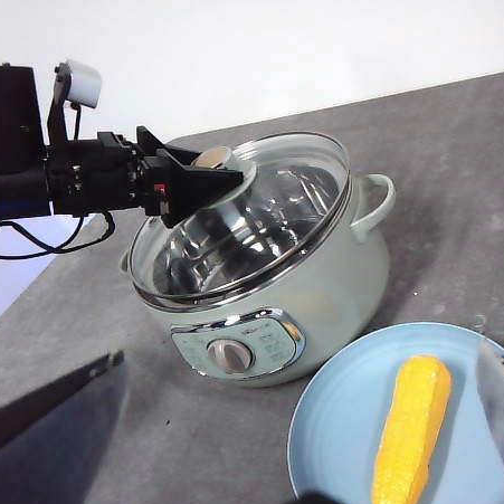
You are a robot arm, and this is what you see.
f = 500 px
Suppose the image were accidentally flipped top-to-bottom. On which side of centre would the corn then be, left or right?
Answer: right
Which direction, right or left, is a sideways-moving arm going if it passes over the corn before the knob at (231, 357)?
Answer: left
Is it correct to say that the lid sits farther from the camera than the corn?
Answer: yes
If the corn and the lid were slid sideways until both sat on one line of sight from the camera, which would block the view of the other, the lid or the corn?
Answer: the corn
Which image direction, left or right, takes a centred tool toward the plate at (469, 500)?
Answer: right
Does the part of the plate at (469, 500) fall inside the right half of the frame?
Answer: yes
